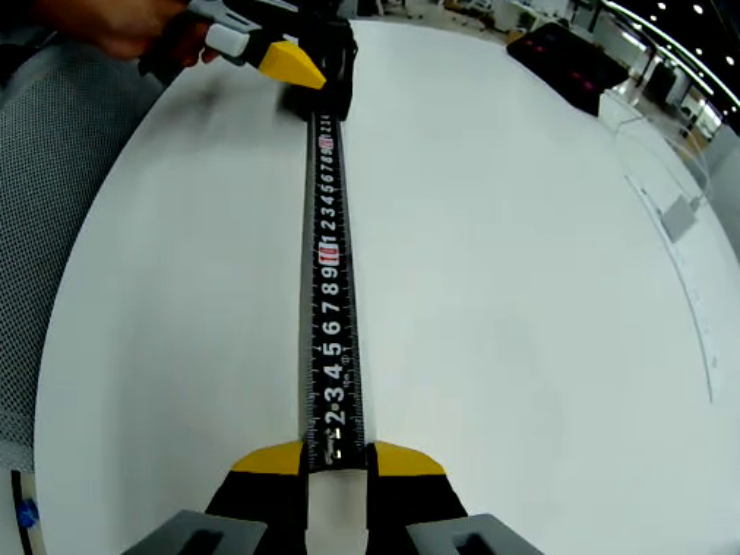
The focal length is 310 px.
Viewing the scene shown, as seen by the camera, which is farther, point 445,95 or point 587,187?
point 445,95

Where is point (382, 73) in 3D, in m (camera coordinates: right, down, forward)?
(0.020, -0.231, 0.296)

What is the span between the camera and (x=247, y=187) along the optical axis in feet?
0.60

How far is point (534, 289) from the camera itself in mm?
168

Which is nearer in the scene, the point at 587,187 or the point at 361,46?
the point at 587,187

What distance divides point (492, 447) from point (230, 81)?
1.321 ft

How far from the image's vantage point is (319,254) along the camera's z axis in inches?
6.07

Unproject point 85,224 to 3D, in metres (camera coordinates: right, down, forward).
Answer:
(-0.210, -0.044, 0.156)

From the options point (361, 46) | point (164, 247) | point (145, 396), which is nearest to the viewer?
point (145, 396)

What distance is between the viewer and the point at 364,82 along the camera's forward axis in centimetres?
28.0

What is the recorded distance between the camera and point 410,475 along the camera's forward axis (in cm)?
7.9

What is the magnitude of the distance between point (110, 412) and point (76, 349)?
1.88 inches

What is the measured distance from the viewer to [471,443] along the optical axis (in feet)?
0.41

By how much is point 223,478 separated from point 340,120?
257 millimetres

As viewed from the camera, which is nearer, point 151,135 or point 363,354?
point 363,354

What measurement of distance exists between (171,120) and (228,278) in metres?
0.21

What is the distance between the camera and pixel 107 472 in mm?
89

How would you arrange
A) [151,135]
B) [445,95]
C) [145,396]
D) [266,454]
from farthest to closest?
1. [445,95]
2. [151,135]
3. [145,396]
4. [266,454]

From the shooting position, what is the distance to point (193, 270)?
15.1 centimetres

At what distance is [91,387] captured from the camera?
0.355 ft

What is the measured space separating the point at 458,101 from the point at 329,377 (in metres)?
0.29

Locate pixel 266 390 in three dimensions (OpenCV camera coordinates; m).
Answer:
(-0.045, 0.051, 0.126)

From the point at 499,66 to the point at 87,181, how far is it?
1.836 feet
